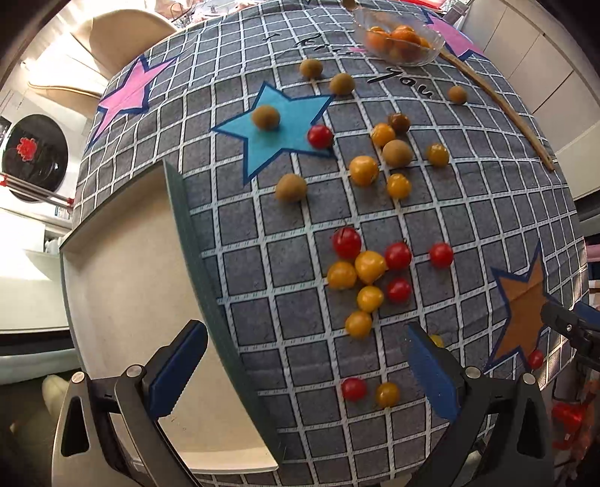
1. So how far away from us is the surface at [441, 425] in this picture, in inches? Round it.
6 in
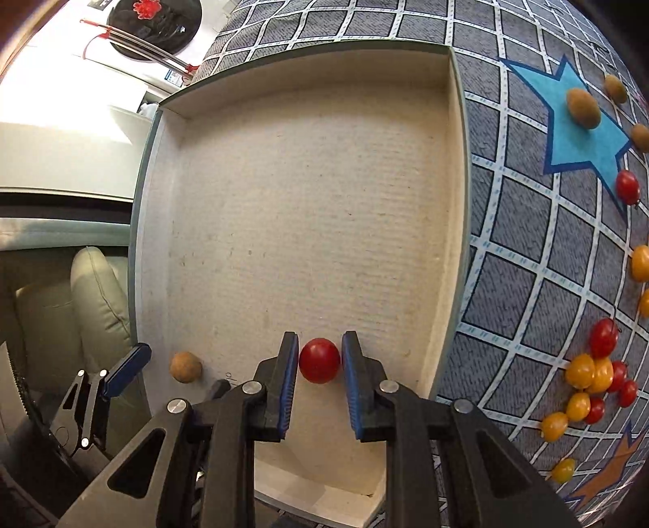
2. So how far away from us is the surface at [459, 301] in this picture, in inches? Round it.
3 in
